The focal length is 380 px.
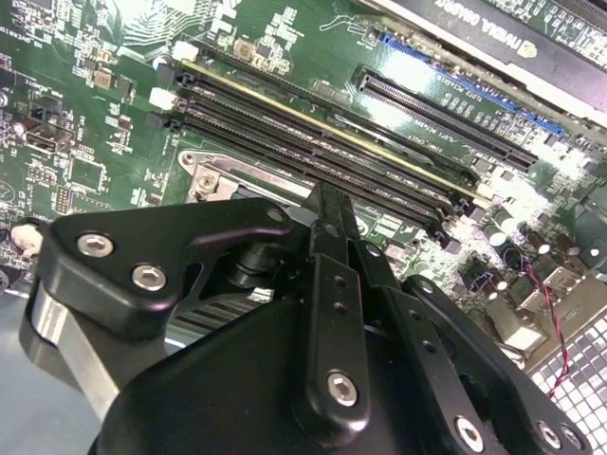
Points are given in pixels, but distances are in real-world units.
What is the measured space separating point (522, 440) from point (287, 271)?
0.07 m

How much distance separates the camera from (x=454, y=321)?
0.349 ft

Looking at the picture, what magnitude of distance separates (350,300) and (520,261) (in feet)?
0.48

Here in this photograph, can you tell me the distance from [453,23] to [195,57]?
0.10 metres

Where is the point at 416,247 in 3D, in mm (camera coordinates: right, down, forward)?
(64, 12, 209)

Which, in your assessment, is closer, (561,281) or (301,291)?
(301,291)

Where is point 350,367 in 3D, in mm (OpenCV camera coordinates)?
(9, 26, 68)

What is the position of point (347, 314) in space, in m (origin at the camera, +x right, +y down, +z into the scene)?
(0.010, 0.019, 0.082)

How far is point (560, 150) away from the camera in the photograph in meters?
0.18

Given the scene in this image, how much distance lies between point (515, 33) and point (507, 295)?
0.558 ft

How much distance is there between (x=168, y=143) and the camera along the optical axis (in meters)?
0.18

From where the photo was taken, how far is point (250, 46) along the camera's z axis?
0.16 meters

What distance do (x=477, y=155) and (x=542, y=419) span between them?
129 millimetres

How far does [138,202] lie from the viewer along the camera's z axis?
0.20 m

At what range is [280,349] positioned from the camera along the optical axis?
7.5 centimetres

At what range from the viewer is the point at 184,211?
9.2 centimetres

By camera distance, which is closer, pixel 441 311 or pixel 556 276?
pixel 441 311

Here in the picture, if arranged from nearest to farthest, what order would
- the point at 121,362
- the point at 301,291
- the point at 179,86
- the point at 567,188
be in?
the point at 121,362 < the point at 301,291 < the point at 179,86 < the point at 567,188

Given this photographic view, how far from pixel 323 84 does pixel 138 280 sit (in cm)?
12.7

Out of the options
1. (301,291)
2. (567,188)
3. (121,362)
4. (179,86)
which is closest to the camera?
(121,362)

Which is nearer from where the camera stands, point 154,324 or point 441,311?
point 154,324

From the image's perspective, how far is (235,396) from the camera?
61 mm

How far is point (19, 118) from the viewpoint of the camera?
17.5cm
